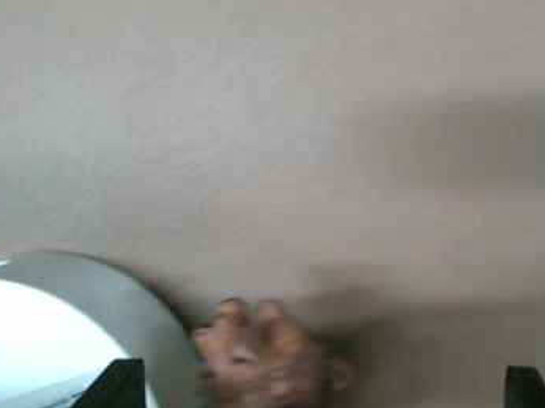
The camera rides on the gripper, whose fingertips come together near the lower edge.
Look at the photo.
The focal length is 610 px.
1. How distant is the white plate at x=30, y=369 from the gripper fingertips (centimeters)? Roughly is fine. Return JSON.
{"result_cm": 9}
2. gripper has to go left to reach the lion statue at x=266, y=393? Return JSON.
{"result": true}
